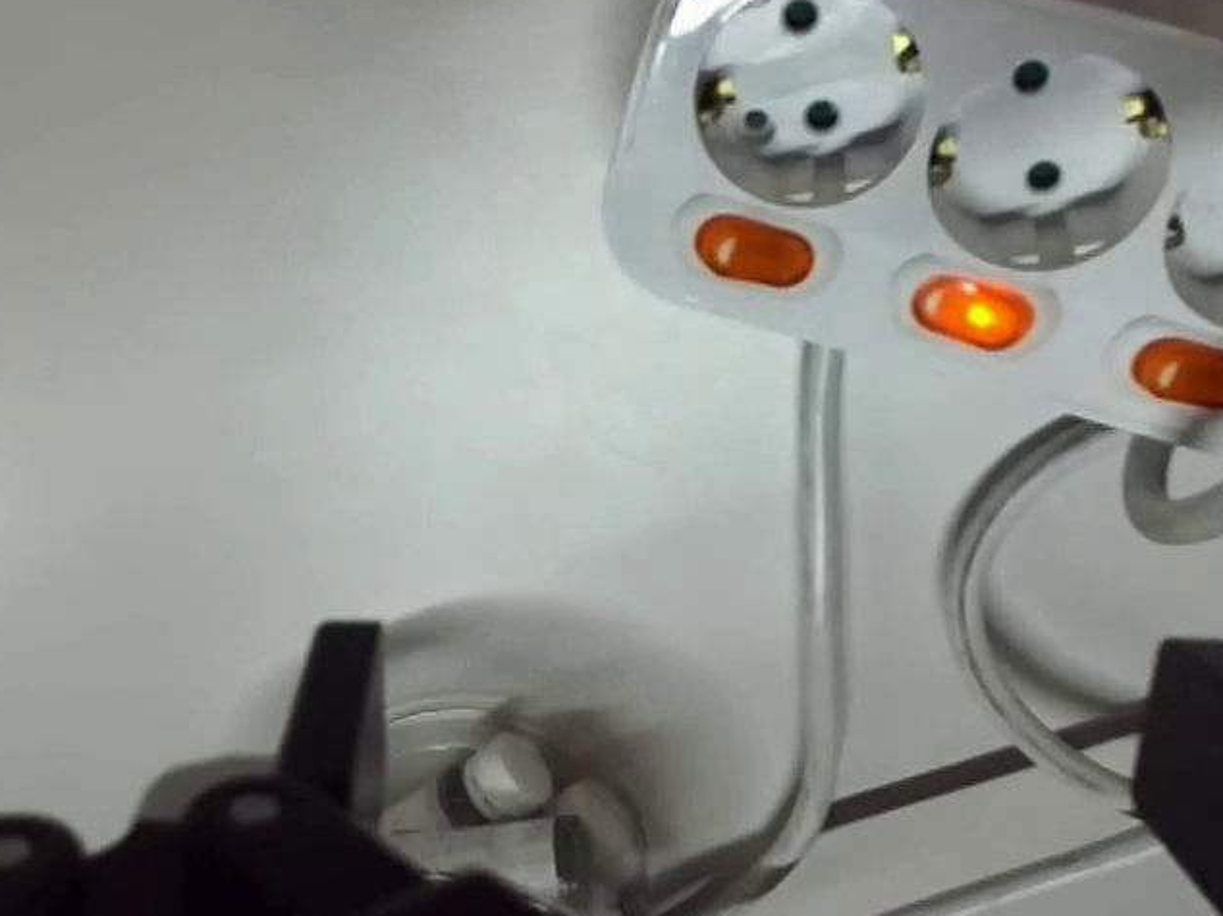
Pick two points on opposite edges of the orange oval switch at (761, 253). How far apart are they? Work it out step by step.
Actual size: about 2.2 cm
Opposite edges: (695, 237), (813, 267)
Size in the image = sqrt((813 - 695)^2 + (267 - 237)^2) = 122 px
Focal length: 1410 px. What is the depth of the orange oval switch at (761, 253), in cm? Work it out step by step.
Depth = focal length * actual size / size in the image = 1410 * 2.2 / 122 = 25.4 cm
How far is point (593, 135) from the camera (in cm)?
30.4
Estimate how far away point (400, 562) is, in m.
0.36
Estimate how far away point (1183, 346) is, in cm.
25.5
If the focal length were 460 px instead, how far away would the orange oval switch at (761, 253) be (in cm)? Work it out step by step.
Depth = focal length * actual size / size in the image = 460 * 2.2 / 122 = 8.3 cm
